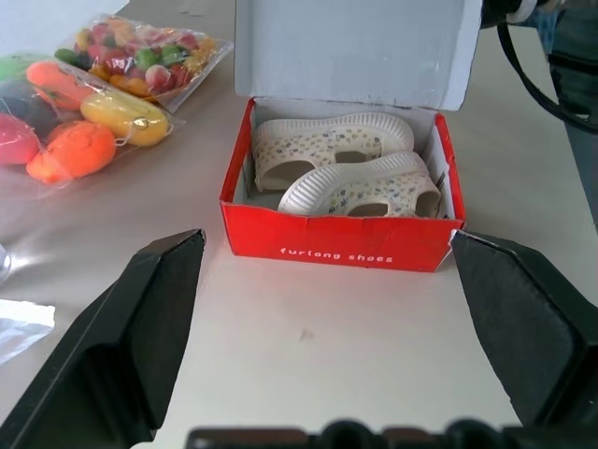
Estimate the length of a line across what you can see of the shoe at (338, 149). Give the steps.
Real span ≈ 15.5 cm
Endpoints: (254, 156), (413, 144)
Span in pixels = √((413 − 254)² + (156 − 144)²) = 159 px
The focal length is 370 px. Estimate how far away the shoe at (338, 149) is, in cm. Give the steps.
Depth = focal length × real span / span in pixels = 370 × 15.5 / 159 = 36.1 cm
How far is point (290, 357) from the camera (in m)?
0.290
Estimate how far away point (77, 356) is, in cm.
5.7
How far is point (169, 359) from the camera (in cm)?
7.5
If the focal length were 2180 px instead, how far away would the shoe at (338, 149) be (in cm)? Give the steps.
Depth = focal length × real span / span in pixels = 2180 × 15.5 / 159 = 212.5 cm
